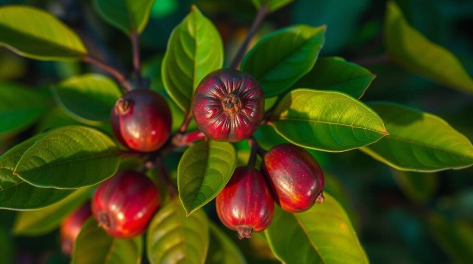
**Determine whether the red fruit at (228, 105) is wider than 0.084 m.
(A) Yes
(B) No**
B

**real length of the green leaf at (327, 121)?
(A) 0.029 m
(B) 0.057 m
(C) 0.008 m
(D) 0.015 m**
B

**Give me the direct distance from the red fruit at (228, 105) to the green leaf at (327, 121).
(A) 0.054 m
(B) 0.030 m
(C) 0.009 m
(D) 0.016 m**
A

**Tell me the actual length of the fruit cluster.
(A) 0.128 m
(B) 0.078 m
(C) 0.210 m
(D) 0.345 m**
A

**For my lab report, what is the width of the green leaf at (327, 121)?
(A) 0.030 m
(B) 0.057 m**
A

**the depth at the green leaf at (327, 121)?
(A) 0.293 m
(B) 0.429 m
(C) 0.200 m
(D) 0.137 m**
A

